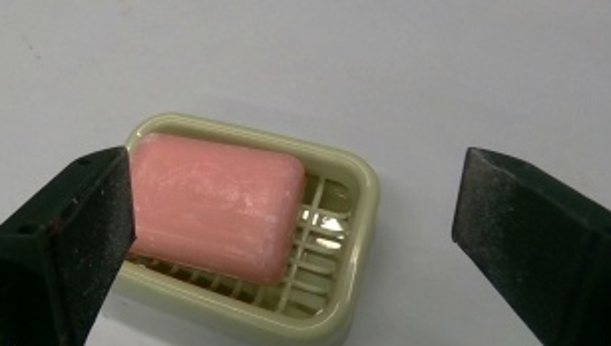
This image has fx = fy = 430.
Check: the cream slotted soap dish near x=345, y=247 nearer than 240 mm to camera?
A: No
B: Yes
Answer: B: Yes
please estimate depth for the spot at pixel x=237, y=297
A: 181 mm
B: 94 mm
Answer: A: 181 mm
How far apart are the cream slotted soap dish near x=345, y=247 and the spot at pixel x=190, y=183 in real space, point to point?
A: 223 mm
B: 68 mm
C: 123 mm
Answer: B: 68 mm
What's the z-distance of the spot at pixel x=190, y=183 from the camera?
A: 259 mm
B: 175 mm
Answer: B: 175 mm
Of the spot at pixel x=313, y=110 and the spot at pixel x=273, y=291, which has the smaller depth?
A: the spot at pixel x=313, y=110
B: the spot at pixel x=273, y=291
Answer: B: the spot at pixel x=273, y=291
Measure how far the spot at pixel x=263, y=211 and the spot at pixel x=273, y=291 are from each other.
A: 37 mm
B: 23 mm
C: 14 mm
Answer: A: 37 mm
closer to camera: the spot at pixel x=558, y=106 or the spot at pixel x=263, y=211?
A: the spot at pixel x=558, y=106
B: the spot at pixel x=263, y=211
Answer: B: the spot at pixel x=263, y=211
